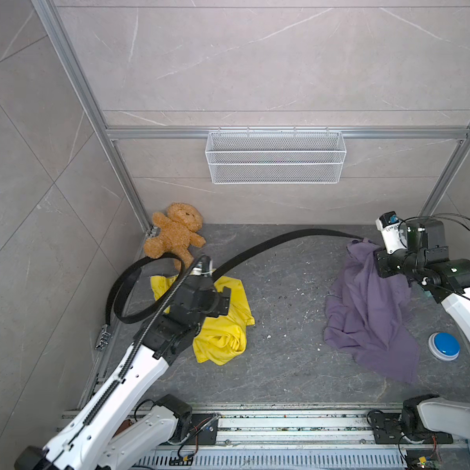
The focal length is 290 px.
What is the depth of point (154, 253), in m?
0.984
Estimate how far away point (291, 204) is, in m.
1.184
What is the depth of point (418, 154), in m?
1.013
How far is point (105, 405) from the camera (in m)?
0.424
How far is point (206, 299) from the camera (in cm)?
57.1
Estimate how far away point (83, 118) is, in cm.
85.5
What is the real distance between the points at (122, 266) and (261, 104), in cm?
74.1
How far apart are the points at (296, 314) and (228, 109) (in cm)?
69.9
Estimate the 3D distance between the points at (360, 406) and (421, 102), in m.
0.925
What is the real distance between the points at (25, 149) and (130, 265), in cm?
47.5
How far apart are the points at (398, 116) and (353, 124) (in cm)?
14.2
